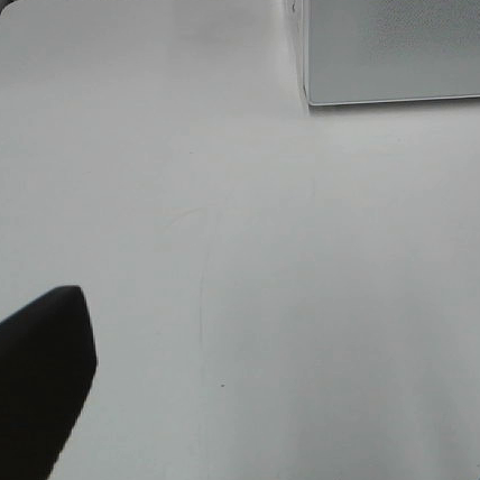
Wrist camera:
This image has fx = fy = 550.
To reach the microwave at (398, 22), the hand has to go right.
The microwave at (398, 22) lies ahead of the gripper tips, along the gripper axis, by 0.388 metres.
